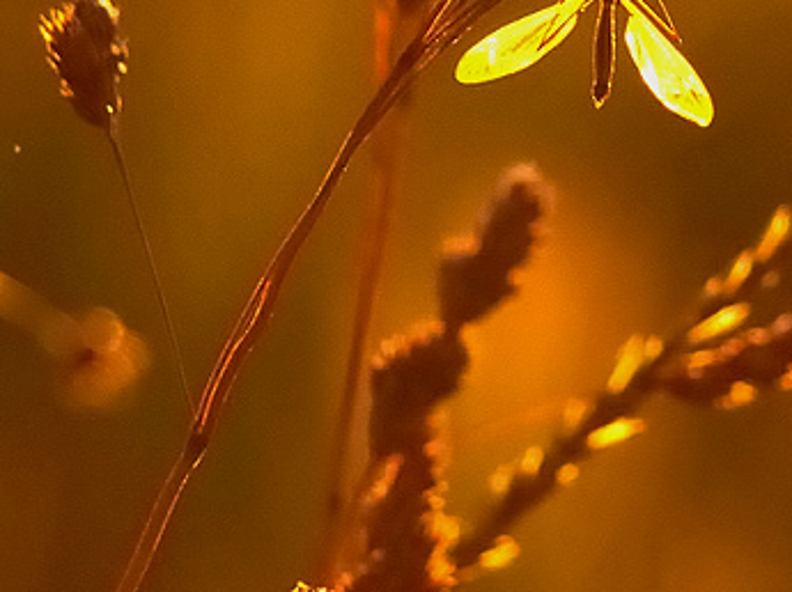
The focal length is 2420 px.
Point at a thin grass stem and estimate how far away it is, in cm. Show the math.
Pixel: (150, 265)
Edges: (111, 127), (191, 414)
Span in pixels = √((191 − 111)² + (414 − 127)²) = 298 px
Actual span ≈ 2.5 cm
Distance from the camera = focal length × actual span / span in pixels = 2420 × 2.5 / 298 = 20.3 cm
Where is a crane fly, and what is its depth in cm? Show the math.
Pixel: (604, 58)
Edges: (483, 37), (689, 63)
Span in pixels = √((689 − 483)² + (63 − 37)²) = 208 px
Actual span ≈ 2.0 cm
Distance from the camera = focal length × actual span / span in pixels = 2420 × 2.0 / 208 = 23.3 cm
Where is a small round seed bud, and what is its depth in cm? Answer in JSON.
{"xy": [88, 53], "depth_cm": 21.4}
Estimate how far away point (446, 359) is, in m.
0.229
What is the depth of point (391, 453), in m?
0.233
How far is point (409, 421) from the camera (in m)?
0.231
